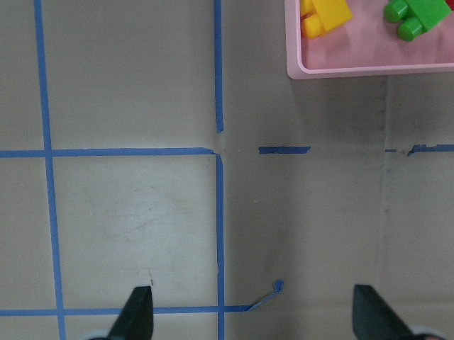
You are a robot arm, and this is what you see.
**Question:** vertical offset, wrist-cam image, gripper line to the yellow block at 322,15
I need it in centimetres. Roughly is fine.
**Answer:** up 23

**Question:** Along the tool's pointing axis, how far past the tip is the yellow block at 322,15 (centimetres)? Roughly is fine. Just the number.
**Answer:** 28

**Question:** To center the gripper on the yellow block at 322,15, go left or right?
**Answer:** right

